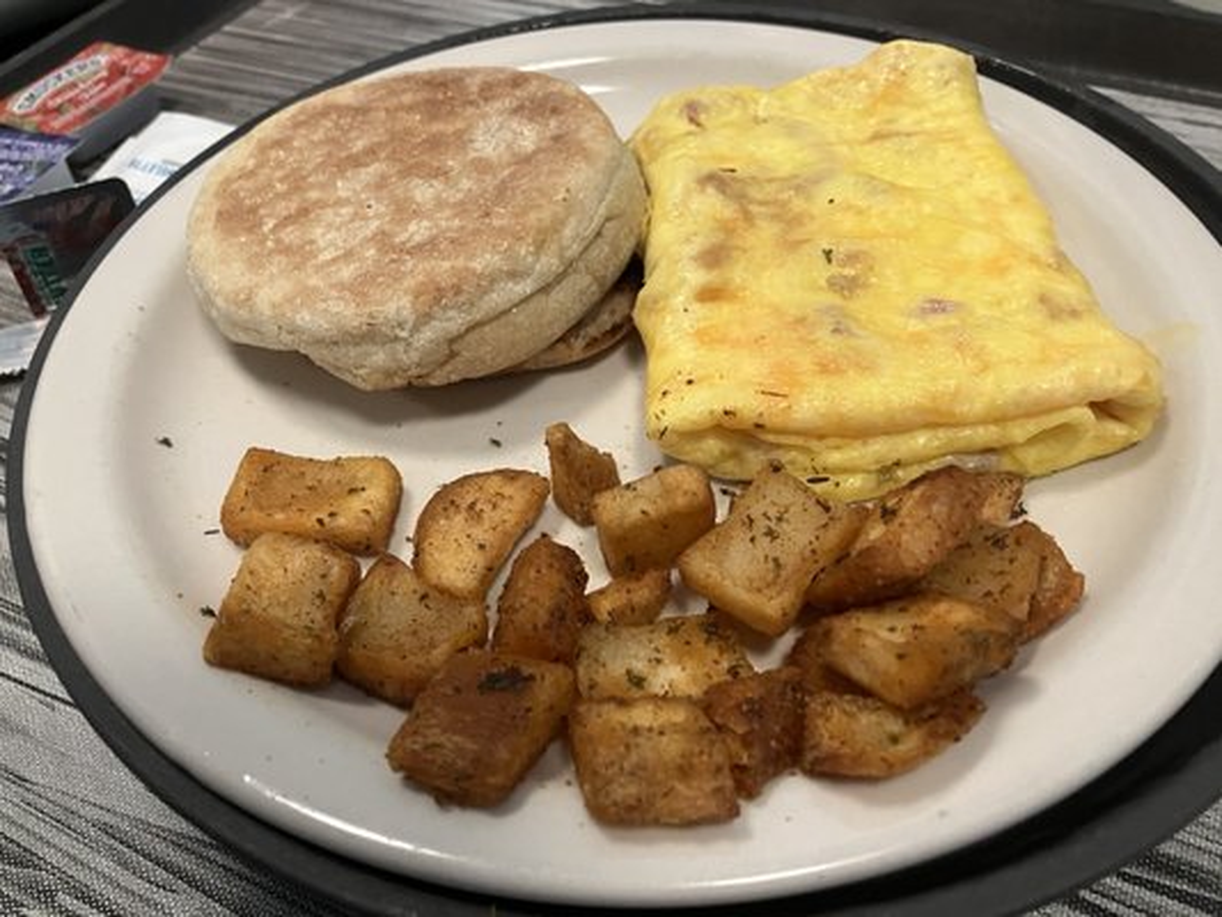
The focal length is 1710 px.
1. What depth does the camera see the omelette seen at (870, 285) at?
Approx. 34.2 cm
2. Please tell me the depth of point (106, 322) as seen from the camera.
Approx. 37.6 cm
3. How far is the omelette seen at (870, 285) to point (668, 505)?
Approx. 6.8 cm
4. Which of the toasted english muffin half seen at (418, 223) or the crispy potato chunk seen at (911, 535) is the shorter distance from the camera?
The crispy potato chunk
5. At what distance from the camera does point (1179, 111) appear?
Approx. 47.7 cm
